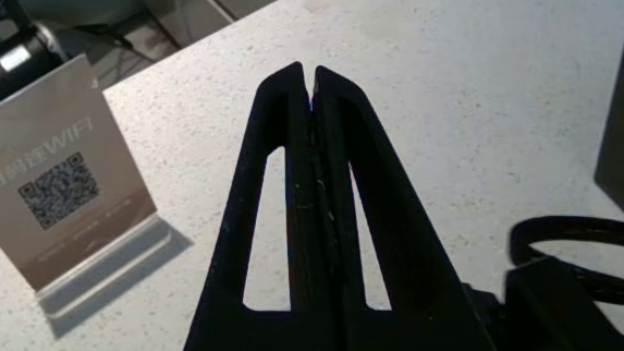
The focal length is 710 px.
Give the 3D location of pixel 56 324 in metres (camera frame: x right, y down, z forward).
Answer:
(-0.170, 0.099, 0.464)

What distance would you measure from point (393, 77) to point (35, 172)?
286mm

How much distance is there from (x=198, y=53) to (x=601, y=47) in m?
0.326

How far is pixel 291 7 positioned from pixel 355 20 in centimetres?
6.3

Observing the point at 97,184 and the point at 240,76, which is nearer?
the point at 97,184

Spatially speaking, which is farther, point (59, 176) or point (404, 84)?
point (404, 84)

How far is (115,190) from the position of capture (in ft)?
1.524

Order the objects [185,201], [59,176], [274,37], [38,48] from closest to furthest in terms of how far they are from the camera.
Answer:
[59,176] → [185,201] → [274,37] → [38,48]

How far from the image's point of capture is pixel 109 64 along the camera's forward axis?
1548mm

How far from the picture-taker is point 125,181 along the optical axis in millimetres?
465

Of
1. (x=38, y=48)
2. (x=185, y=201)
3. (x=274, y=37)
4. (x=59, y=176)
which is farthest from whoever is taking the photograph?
(x=38, y=48)

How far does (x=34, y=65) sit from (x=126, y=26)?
59.3cm

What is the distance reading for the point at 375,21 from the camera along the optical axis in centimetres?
61.0

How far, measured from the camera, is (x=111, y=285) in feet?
1.568

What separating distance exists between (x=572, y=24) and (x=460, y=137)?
0.150m

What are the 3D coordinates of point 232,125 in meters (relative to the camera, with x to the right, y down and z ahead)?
(-0.063, -0.039, 0.552)

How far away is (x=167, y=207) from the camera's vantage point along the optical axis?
514 mm

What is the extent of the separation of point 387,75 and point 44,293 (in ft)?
1.000

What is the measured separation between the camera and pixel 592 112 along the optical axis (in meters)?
0.520

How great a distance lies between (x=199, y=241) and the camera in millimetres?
492

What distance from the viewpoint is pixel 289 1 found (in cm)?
63.9

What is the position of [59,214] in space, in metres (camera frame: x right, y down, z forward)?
(-0.162, 0.025, 0.444)

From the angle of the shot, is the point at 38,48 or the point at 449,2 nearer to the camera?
the point at 449,2
